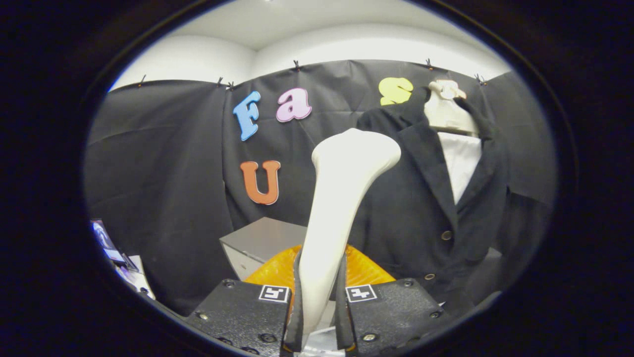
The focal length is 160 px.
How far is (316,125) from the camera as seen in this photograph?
0.75 metres

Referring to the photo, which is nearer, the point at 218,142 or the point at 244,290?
the point at 244,290

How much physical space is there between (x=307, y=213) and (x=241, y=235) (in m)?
0.39

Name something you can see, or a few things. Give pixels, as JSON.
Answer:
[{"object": "white shirt", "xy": [461, 161]}, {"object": "pale mannequin bust", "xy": [449, 112]}]

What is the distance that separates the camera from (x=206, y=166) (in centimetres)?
80.1

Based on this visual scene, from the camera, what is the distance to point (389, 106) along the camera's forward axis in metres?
0.28

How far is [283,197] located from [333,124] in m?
0.53

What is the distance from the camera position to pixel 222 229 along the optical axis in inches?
35.15

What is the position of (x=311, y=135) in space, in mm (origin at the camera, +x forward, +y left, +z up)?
(763, 51, 258)

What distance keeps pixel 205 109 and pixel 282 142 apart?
0.62 metres

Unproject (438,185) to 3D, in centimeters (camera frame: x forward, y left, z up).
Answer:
(22.8, -20.9, -1.0)

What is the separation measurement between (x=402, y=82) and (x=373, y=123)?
1.867 ft

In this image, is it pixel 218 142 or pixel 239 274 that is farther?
pixel 218 142

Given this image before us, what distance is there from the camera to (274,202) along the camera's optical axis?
35.89 inches

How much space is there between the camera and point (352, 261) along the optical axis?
105mm

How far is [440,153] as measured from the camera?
22.9 cm

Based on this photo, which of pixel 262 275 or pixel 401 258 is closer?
pixel 262 275

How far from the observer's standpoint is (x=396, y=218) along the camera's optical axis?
0.27 meters
